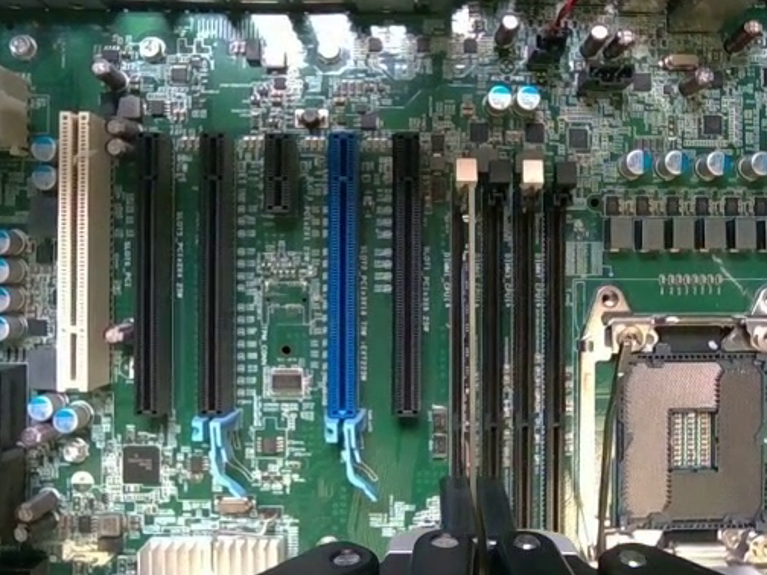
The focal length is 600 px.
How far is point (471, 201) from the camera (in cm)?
18.4
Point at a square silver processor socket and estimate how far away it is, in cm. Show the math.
Pixel: (694, 431)
Edge pixels: (691, 356), (691, 524)
Span in pixels = 524 - 356 = 168 px
Physical span: about 5.6 cm
Depth = focal length * physical span / span in pixels = 600 * 5.6 / 168 = 20.0 cm
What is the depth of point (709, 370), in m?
0.20
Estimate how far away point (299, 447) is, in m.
0.20
